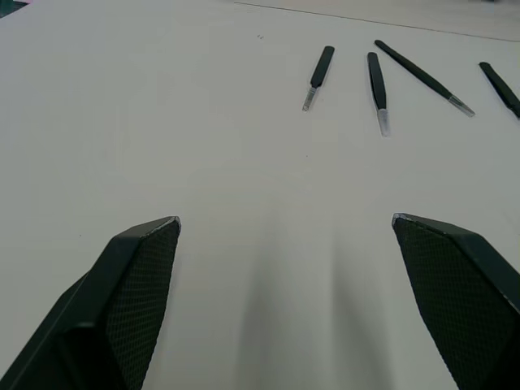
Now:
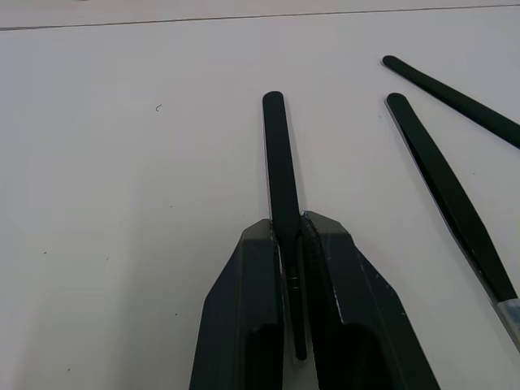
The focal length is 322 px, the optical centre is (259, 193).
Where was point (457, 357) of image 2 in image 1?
[354, 114]
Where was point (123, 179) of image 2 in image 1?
[242, 53]
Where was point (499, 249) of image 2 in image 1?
[387, 97]
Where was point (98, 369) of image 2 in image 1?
[229, 93]
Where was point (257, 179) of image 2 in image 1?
[297, 62]
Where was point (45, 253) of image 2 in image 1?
[210, 66]
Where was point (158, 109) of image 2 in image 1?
[260, 36]
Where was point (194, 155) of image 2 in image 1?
[273, 52]
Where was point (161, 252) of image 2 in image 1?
[255, 73]
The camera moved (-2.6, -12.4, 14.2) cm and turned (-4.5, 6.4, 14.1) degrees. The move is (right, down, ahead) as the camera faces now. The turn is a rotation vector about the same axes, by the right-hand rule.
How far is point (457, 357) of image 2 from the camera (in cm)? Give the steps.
Match in image 1: (354, 114)
Lens distortion: small
Corrected for the turn = (354, 114) rotated by (4.5, -6.4, -14.1) degrees = (293, 72)
Shift in y = 72 - 357 = -285 px
Pixels from centre = 72 - 193 = -121 px
Depth = (focal length × move down - pixels from centre × move ahead) / shift = (322 × (-12.4) - (-121) × 14.2) / (-285) = (-3992.8 - (-1718.2)) / (-285) = -2274.6 / (-285) = 8.0 cm
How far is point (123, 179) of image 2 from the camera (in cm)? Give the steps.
Match in image 1: (242, 53)
Lens distortion: small
Corrected for the turn = (242, 53) rotated by (4.5, -6.4, -14.1) degrees = (166, 33)
Shift in y = 33 - 179 = -146 px
Pixels from centre = 33 - 193 = -160 px
Depth = (focal length × move down - pixels from centre × move ahead) / shift = (322 × (-12.4) - (-160) × 14.2) / (-146) = (-3992.8 - (-2272)) / (-146) = -1720.8 / (-146) = 11.8 cm
